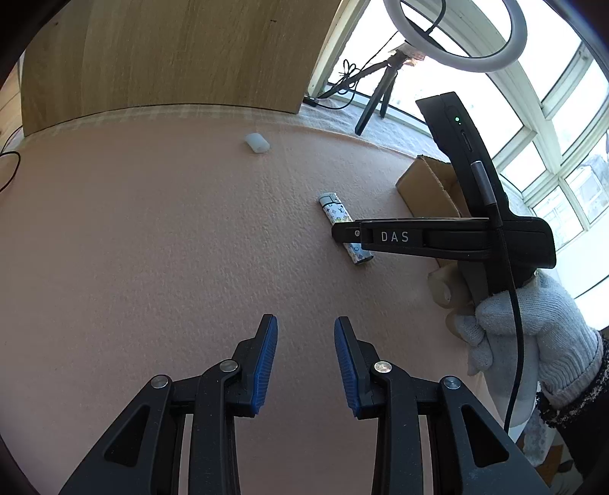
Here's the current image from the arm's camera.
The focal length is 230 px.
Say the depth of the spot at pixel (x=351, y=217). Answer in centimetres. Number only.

25.2

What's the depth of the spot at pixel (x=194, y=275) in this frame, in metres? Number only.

0.163

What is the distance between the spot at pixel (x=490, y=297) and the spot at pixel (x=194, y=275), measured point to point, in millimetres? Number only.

205

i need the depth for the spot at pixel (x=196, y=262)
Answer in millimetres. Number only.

169

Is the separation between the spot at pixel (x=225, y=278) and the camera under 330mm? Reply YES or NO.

YES.

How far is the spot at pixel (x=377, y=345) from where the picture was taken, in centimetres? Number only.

18.7

